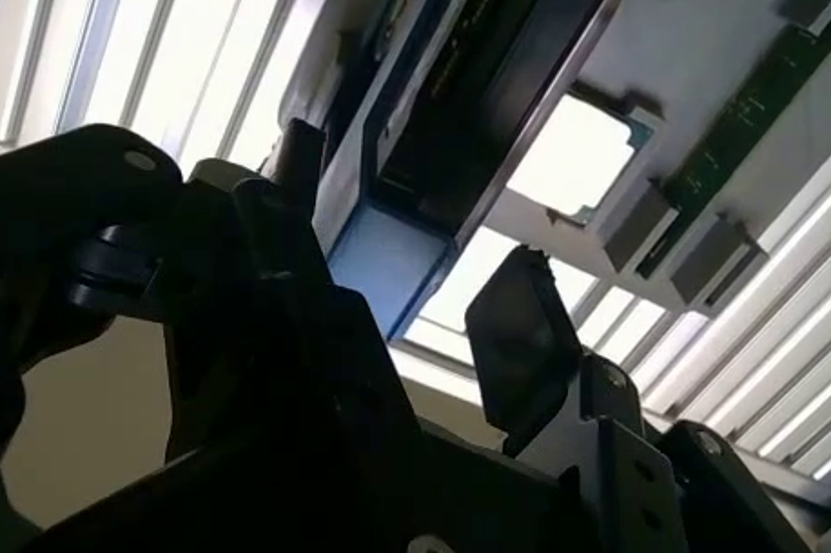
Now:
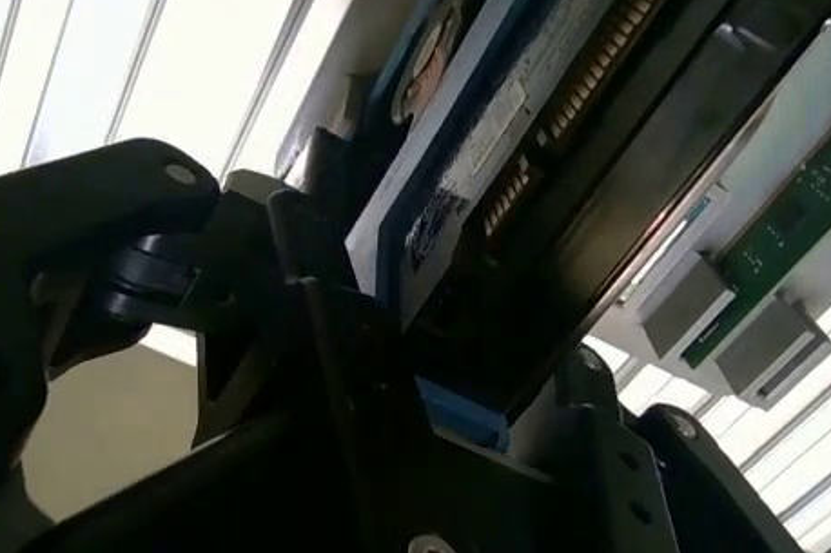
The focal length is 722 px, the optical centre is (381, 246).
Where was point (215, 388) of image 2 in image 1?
on the gripper
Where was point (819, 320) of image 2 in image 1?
[759, 238]
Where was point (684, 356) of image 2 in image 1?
[638, 269]
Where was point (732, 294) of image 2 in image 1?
[676, 212]
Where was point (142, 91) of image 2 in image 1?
[162, 56]
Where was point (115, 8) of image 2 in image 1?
out of view
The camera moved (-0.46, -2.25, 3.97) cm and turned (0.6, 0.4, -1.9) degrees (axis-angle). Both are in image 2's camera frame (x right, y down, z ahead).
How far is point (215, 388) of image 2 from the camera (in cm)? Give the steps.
Same point in image 1: it moves with the camera, so can't triangulate
Depth ≈ 10.6 cm
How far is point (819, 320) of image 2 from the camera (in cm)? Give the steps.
Same point in image 1: (759, 238)
Lens distortion: small
Corrected for the turn = (759, 238) rotated by (-0.6, -0.4, 1.9) degrees = (753, 258)
Disparity in x = 753 - 819 = -66 px
Pixels from centre = 753 - 381 = 372 px
Depth = (focal length * move right - pixels from centre * move ahead) / disparity = (722 * (-0.46) - 372 * 3.97) / (-66) = (-332.12 - 1476.84) / (-66) = -1808.96 / (-66) = 27.4 cm
